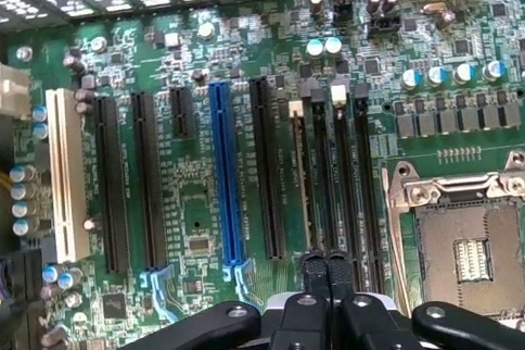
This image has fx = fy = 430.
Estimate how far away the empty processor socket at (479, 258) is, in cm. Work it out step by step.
Physical size ~ 4.9 cm
Edge pixels: (420, 265), (522, 254)
Apparent size = sqrt((522 - 420)**2 + (265 - 254)**2) = 103 px
Depth = focal length * physical size / apparent size = 430 * 4.9 / 103 = 20.5 cm
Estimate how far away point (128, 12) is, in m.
0.224
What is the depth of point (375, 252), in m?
0.209
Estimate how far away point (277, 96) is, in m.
0.219
